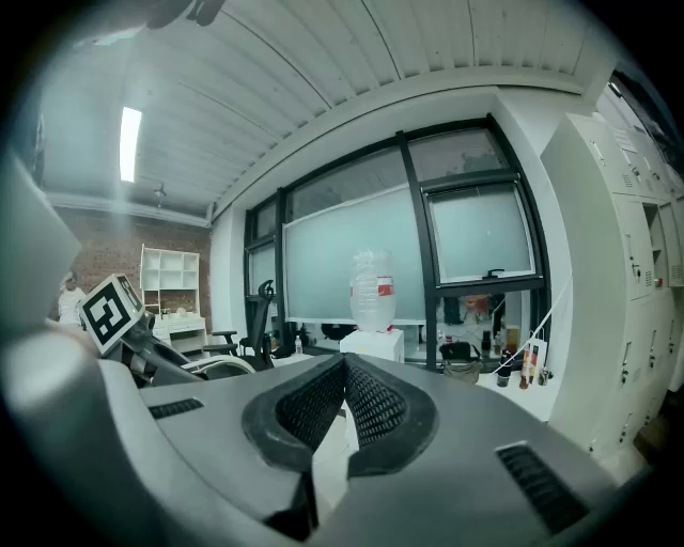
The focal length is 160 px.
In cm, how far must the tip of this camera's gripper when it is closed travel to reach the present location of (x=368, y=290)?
72.3

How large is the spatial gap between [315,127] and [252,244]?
1.90 meters

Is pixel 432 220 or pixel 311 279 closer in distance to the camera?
pixel 432 220

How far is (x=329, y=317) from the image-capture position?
1.65 m

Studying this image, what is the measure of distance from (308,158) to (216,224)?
2.53 metres

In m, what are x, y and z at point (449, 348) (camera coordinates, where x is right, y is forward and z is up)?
(0.945, 1.224, -0.689)

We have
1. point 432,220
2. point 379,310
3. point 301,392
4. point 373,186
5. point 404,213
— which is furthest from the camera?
point 373,186

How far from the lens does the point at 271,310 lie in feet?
7.07

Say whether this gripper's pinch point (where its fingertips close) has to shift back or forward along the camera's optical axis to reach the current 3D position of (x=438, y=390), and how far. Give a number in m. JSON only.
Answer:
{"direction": "back", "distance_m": 0.051}

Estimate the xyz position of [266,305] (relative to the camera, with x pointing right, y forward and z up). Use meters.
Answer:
(-0.629, 1.217, -0.264)

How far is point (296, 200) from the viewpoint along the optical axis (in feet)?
6.70

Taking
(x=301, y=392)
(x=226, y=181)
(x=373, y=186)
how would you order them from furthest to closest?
(x=226, y=181), (x=373, y=186), (x=301, y=392)

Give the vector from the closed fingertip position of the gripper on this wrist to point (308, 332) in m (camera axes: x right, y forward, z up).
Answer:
(-0.432, 1.762, -0.683)

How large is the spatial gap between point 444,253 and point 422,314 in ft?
1.70

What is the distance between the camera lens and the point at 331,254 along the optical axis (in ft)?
5.47

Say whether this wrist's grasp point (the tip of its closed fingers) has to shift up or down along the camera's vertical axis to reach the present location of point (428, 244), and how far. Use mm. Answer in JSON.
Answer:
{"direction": "up", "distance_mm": 268}

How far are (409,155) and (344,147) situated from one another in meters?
0.73

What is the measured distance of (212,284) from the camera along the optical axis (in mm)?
2669

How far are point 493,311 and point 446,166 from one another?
4.364 feet

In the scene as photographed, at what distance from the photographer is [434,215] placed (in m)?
1.20

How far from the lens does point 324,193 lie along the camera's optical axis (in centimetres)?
180.4

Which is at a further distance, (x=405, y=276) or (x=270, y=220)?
(x=270, y=220)

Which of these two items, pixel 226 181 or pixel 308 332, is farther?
pixel 226 181

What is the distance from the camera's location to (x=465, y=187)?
1021mm

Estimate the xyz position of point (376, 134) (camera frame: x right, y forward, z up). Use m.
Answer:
(0.326, 1.321, 1.402)

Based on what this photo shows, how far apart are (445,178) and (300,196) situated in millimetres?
1704

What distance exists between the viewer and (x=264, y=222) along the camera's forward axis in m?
2.42
